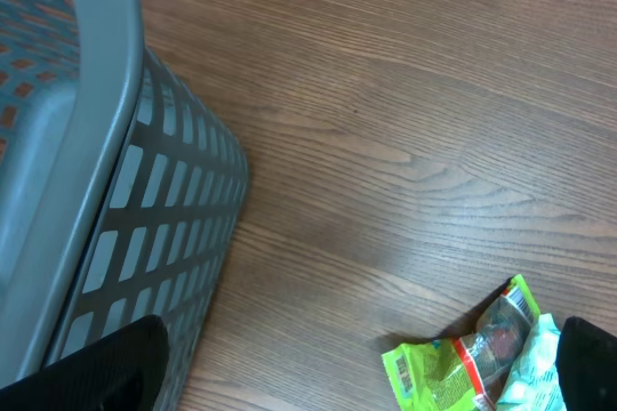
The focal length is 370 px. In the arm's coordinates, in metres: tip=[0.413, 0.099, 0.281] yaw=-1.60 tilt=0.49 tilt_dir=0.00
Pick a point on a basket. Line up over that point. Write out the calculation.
Basket: at (105, 170)
Going straight down, the gripper lands at: (362, 250)
Offset right in the image ≈ -0.074 m
Offset up in the image ≈ 0.044 m
Image right, in the arm's axes = (cos(yaw), sin(yaw)) = (cos(-1.60), sin(-1.60)) = (-0.029, -1.000)
Image up, in the arm's axes = (-sin(yaw), cos(yaw)) = (1.000, -0.029)
Move = offset right × image right + offset up × image up = -0.074 × (-0.029, -1.000) + 0.044 × (1.000, -0.029) = (0.046, 0.073) m
Goal = tip + move = (0.413, 0.099) + (0.046, 0.073) = (0.459, 0.172) m
Distance to move = √(0.046² + 0.073²) = 0.086 m
Lined up to begin with (within 0.02 m)? 0.086 ≥ 0.02, so no
